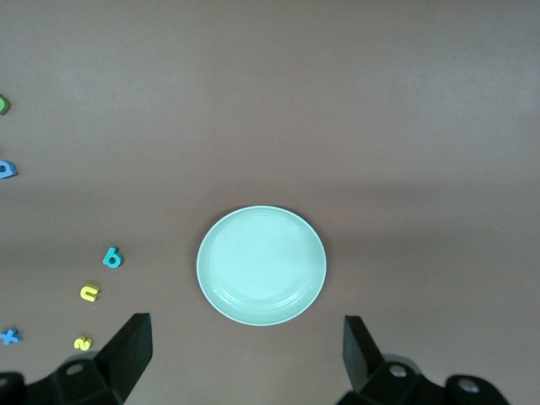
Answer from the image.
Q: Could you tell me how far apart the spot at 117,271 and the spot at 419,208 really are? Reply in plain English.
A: 19.2 inches
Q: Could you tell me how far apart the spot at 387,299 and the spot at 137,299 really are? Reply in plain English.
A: 16.3 inches
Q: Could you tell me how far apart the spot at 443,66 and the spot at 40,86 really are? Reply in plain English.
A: 22.4 inches
